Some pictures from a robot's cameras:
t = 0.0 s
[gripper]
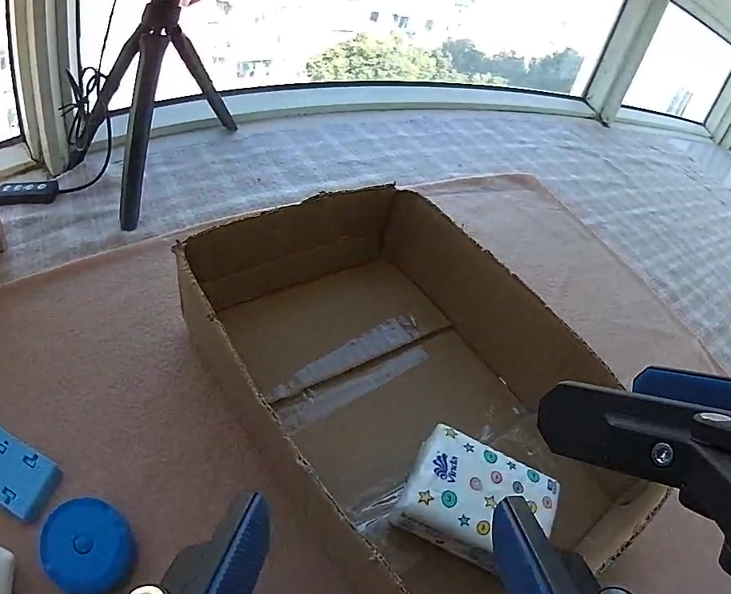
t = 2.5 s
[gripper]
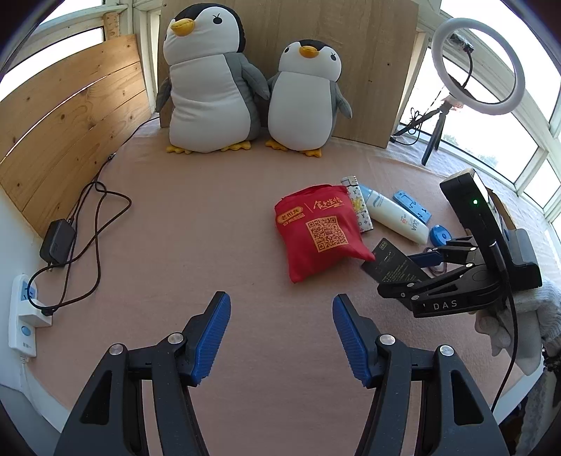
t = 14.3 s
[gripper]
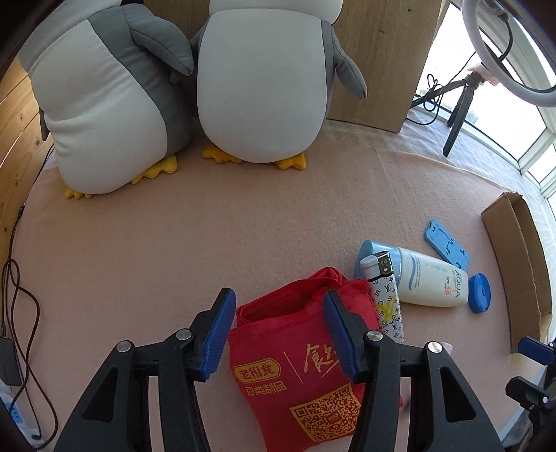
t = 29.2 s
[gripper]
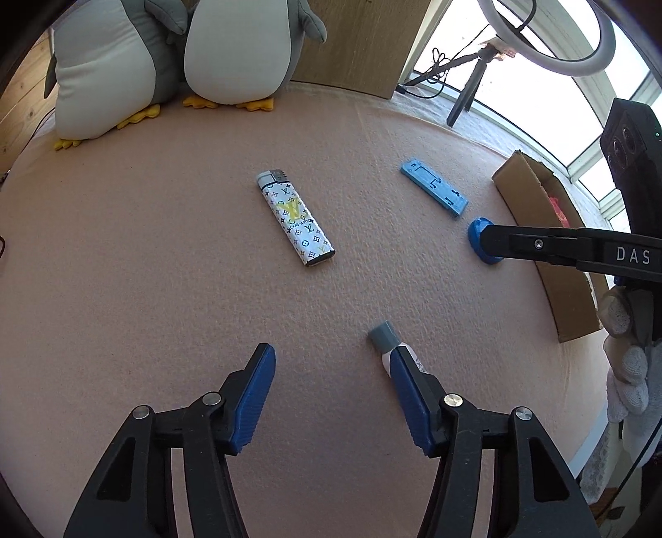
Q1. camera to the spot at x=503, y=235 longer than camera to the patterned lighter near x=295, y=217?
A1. no

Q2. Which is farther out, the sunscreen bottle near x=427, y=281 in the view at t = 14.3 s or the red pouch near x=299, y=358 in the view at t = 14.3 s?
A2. the sunscreen bottle

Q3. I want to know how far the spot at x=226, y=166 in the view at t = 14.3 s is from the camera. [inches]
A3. 7.9 inches

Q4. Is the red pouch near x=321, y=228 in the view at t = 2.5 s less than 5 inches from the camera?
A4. no

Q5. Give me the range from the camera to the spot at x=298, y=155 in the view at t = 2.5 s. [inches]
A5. 14.7 inches

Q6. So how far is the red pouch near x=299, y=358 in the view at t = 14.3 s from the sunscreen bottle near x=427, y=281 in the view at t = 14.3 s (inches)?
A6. 4.9 inches

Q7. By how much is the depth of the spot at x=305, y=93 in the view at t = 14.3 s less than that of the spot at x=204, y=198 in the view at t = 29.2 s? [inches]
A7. 1.0 inches

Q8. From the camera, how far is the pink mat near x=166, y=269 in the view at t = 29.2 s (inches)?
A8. 5.3 inches

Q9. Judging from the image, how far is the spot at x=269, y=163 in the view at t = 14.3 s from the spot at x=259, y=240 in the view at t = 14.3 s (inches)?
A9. 3.4 inches

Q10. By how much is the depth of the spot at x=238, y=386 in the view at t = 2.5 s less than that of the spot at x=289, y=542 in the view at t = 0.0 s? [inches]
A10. 1.9 inches

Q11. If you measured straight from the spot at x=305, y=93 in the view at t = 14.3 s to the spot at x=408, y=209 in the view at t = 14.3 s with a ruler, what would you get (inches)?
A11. 6.5 inches

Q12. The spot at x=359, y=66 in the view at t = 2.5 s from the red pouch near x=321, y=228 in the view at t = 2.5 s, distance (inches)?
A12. 14.7 inches

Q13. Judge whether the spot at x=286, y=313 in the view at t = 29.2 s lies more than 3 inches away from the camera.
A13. yes

